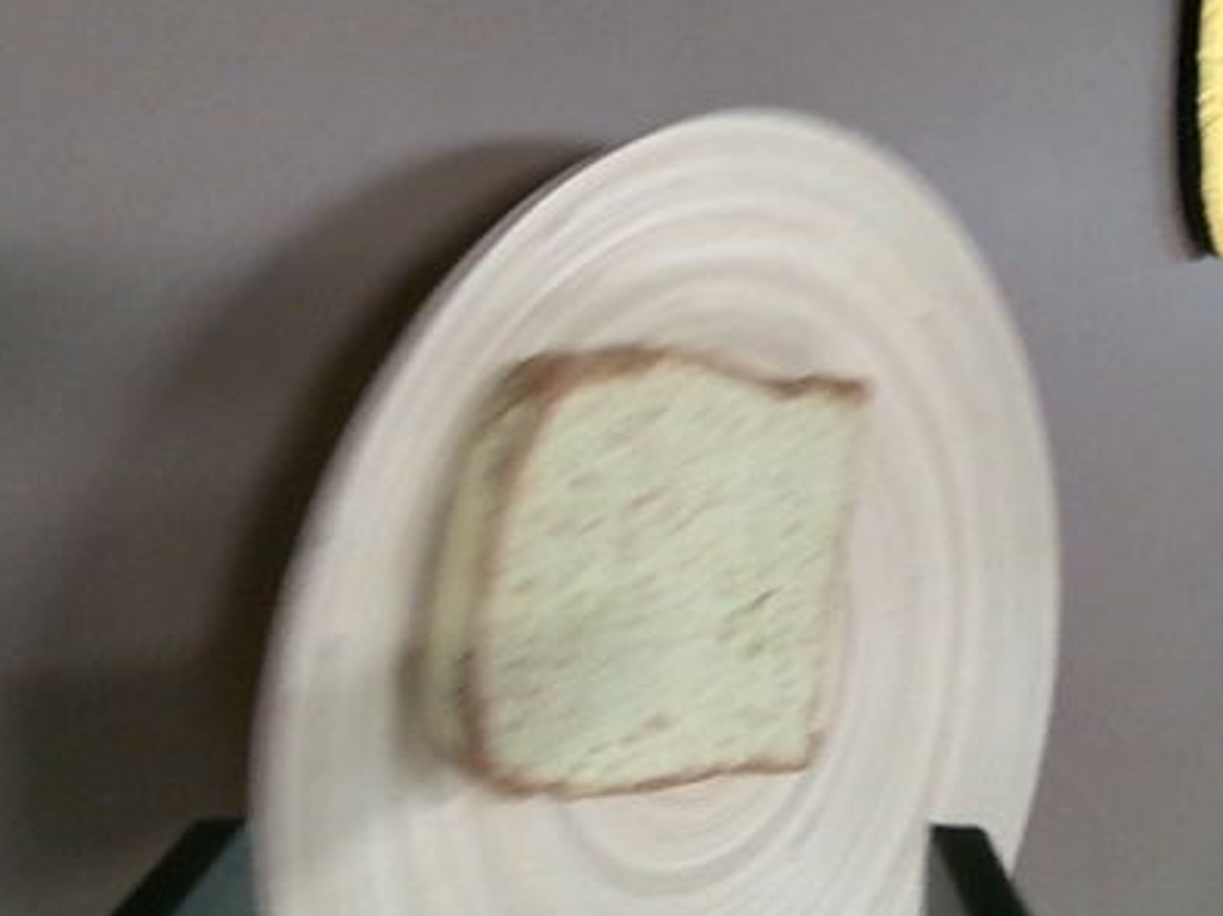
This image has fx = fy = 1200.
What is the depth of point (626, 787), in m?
0.296
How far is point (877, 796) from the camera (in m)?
0.401
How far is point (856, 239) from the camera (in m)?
0.354
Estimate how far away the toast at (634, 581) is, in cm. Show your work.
Real span ≈ 10.8 cm
Opposite edges: (605, 795), (667, 350)
Span in the image = √((667 - 605)² + (795 - 350)²) = 449 px
Depth = focal length × real span / span in the image = 1200 × 10.8 / 449 = 28.9 cm
